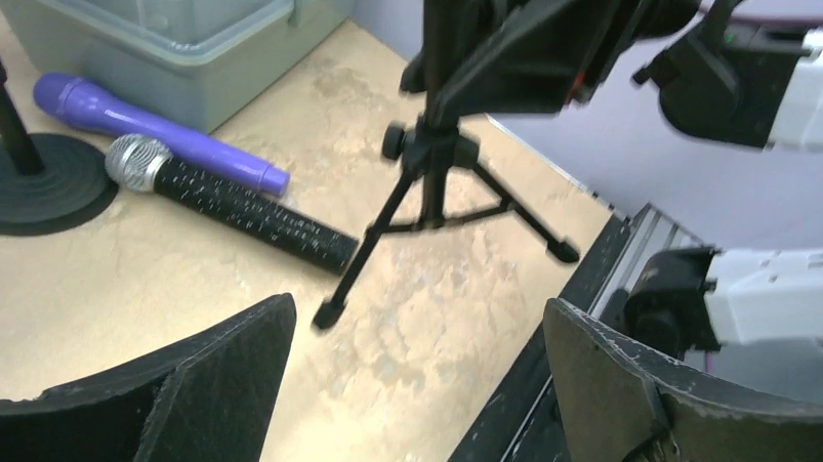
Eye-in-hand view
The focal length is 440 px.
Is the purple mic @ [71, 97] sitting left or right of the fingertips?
Left.

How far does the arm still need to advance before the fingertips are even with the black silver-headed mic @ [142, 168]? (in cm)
21.5 centimetres.

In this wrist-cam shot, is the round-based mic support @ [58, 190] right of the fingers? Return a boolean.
False

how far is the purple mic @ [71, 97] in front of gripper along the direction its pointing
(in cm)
27.8 centimetres.

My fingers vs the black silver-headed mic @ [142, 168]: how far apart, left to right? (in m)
0.251 metres left.

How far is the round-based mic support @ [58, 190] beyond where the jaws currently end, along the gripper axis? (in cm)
19.0 centimetres.

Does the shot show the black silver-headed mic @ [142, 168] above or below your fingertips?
Above.

